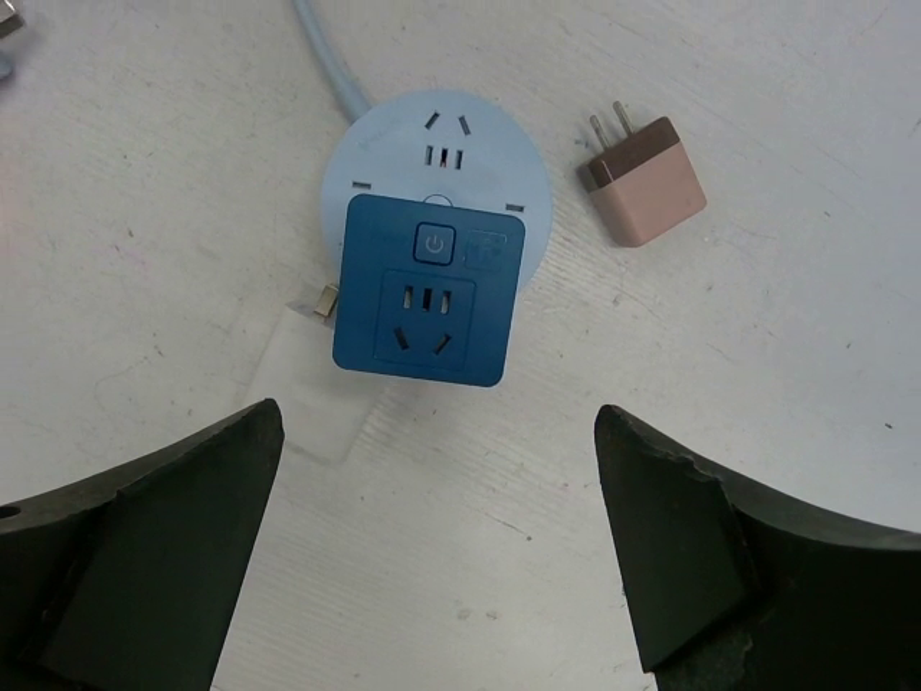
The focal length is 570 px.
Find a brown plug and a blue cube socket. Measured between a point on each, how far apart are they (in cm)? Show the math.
Brown plug: pixel (641, 183), depth ≈ 24.6 cm
Blue cube socket: pixel (429, 269), depth ≈ 18.7 cm
Offset across the image ≈ 10.1 cm
Depth offset = 24.6 − 18.7 = 5.9 cm
Straight-line distance = √(offset across the image² + depth offset²) = √(10.1² + 5.9²) = 11.7 cm
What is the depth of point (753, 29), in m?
0.26
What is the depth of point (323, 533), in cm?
29.2
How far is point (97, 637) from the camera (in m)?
0.08
